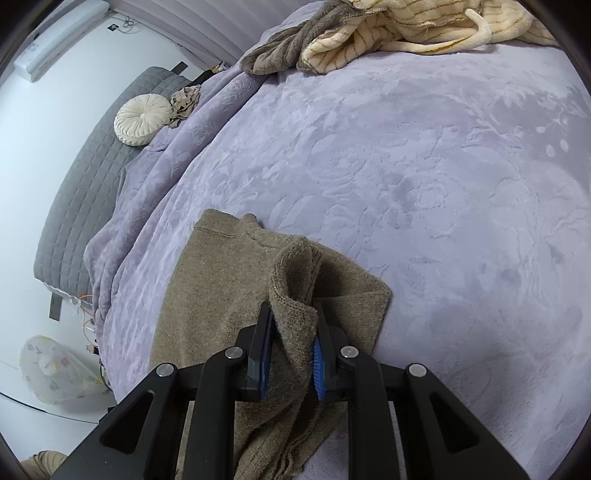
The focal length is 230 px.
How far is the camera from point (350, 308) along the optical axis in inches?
5.19

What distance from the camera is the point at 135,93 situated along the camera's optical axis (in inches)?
37.09

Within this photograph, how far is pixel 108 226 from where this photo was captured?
699 millimetres

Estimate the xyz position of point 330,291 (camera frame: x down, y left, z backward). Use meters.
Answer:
(0.025, -0.026, -0.146)

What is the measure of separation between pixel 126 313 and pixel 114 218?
0.490 metres

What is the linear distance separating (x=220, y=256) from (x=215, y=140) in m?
0.358

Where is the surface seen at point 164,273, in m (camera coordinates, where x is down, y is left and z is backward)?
(0.038, 0.226, -0.367)

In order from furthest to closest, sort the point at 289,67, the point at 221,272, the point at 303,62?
the point at 289,67, the point at 303,62, the point at 221,272

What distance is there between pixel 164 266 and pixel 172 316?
0.227 m

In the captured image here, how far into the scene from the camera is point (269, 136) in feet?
0.948

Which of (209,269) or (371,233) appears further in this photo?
(209,269)

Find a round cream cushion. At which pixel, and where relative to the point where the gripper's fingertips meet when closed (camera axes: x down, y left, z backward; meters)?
(142, 118), offset (-0.796, 0.834, -0.786)

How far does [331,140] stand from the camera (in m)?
0.198

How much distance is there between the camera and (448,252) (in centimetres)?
11.1

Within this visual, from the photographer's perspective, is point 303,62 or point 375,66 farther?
point 303,62

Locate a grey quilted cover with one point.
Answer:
[89,177]

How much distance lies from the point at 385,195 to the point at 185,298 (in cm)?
18.8

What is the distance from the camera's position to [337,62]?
0.249 m

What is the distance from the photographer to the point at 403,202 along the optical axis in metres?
0.138
